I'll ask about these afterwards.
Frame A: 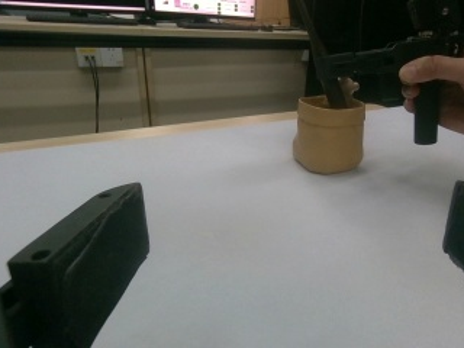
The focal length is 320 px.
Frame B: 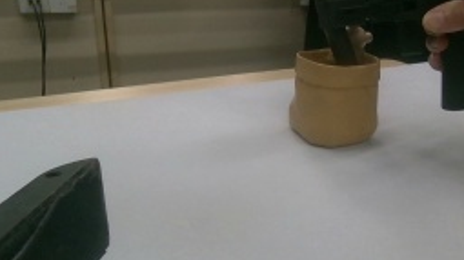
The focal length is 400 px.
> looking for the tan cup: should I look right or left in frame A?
Right
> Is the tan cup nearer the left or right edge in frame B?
Right
